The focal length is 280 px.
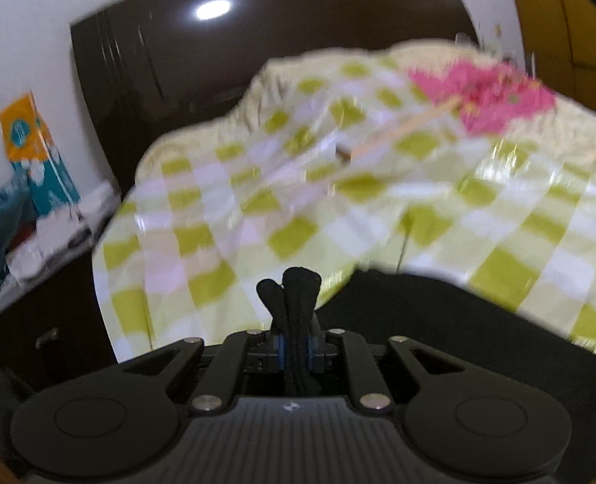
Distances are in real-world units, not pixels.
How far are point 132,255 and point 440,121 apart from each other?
1.775ft

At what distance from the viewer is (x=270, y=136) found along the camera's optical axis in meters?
0.55

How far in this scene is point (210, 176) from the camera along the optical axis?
505 mm

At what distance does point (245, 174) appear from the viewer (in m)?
0.49

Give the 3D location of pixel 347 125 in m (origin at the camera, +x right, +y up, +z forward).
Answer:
(0.091, 0.211, 0.495)

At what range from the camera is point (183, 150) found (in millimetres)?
582

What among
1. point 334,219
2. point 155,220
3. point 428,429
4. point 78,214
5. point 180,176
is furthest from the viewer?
point 78,214

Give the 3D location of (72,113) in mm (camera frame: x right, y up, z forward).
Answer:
(-668, 396, 610)

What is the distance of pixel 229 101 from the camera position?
2.254 feet

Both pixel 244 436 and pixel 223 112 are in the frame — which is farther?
pixel 223 112

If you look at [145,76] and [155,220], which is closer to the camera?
[155,220]

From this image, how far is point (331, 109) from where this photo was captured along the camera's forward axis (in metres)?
0.50

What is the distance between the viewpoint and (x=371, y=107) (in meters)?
0.51

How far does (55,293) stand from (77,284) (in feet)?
0.27

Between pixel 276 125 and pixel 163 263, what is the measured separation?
1.192ft

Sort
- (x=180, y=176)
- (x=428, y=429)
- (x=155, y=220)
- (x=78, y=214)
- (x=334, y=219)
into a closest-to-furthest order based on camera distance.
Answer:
(x=428, y=429)
(x=334, y=219)
(x=155, y=220)
(x=180, y=176)
(x=78, y=214)

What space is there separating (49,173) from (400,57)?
1040mm

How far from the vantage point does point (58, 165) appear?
629 millimetres

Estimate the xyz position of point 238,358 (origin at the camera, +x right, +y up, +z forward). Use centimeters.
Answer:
(-1.6, -3.2, 7.5)

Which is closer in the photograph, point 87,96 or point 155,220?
point 155,220

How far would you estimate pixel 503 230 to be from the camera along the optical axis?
26.6 cm

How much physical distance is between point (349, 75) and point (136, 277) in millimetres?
564

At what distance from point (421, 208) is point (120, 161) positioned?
722 millimetres
